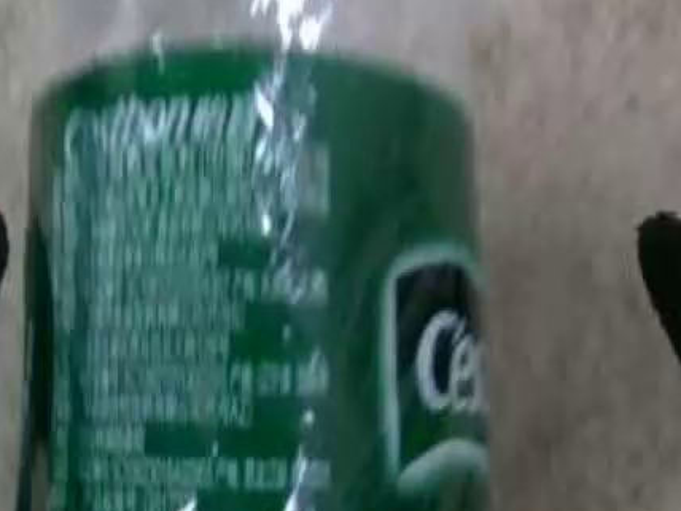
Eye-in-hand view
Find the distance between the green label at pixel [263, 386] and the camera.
about 6.7 centimetres
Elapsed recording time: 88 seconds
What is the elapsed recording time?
88 seconds
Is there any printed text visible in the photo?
Yes, printed text is visible, although much of it is blurred.
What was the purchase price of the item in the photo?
The purchase price cannot be determined from the photo.
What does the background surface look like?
It is a mottled, greyish-beige surface.
